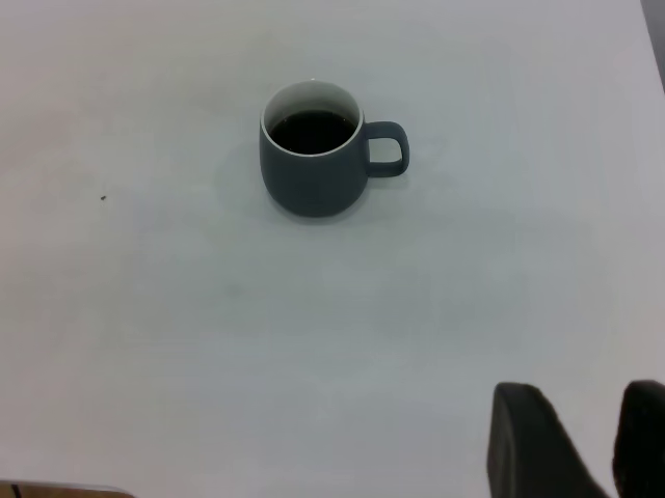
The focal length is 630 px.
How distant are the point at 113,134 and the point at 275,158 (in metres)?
0.209

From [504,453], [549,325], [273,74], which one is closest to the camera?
[504,453]

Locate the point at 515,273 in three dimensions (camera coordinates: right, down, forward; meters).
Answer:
(0.163, 0.016, 0.548)

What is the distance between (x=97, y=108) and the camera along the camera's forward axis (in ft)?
2.070

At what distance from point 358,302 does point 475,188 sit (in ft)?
0.537

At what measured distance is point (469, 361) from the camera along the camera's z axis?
1.662ft

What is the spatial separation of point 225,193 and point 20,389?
0.768ft

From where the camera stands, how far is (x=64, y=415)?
479 mm

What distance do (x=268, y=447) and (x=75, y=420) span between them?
14.6 centimetres

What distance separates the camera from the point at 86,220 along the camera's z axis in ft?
1.857

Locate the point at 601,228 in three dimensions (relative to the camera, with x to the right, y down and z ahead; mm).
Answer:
(246, -23, 572)

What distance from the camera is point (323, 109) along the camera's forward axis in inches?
21.20

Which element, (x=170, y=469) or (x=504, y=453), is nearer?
(x=504, y=453)

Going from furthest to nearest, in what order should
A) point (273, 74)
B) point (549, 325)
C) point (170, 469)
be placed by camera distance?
point (273, 74)
point (549, 325)
point (170, 469)

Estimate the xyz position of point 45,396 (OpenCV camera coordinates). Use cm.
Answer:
(-21.4, 10.9, 48.6)

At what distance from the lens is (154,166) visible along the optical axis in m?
0.597

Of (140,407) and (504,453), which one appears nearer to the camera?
(504,453)

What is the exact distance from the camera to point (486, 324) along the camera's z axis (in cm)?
52.3

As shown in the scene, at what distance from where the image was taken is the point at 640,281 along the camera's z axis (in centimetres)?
54.6

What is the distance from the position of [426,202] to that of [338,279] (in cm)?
11.6

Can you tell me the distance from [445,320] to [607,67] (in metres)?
0.354

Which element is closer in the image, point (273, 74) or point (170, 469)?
point (170, 469)

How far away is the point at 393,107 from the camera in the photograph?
64.1 cm
